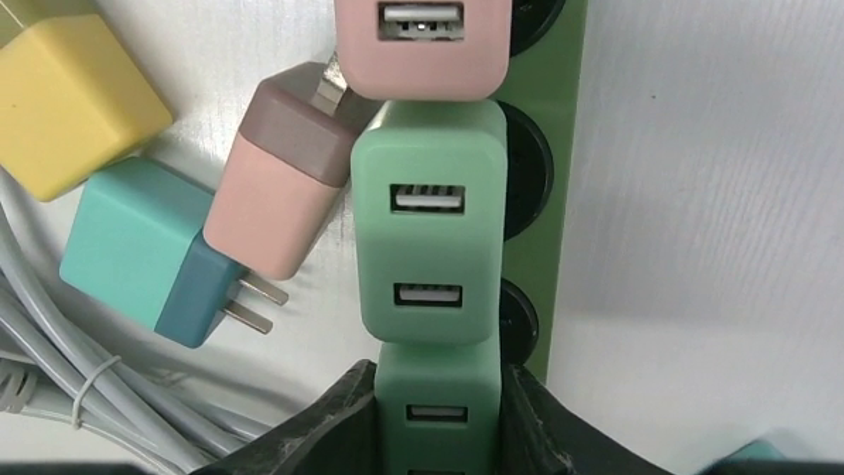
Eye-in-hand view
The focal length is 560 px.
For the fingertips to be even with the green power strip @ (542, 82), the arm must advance 0.039 m.
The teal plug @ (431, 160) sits 0.088 m from the camera.
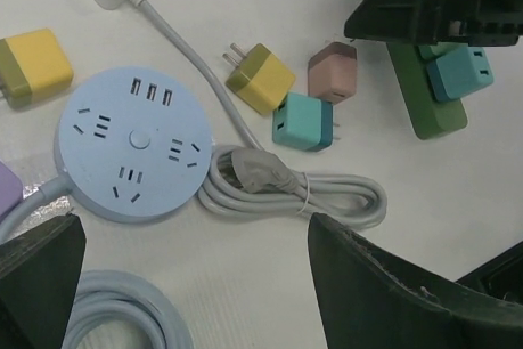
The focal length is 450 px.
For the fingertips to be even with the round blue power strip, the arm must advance 0.128 m.
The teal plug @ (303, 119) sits 0.368 m from the camera.
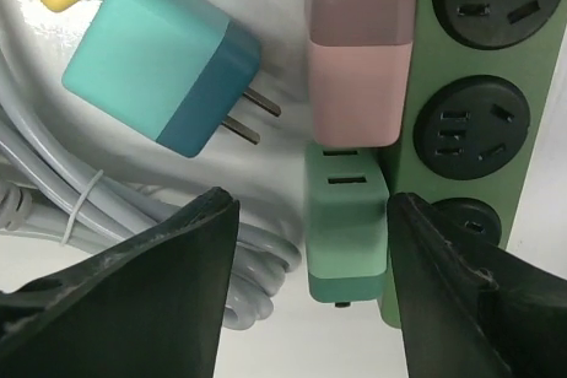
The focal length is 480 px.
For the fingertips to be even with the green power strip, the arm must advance 0.028 m.
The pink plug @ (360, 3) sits 0.118 m from the camera.
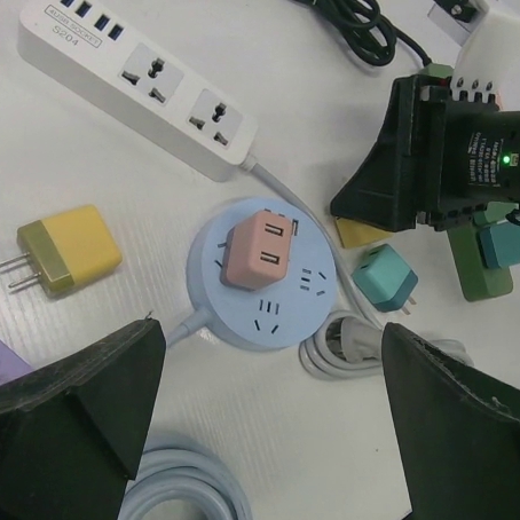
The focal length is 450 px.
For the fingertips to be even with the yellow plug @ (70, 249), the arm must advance 0.088 m.
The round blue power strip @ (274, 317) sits 0.307 m from the camera.
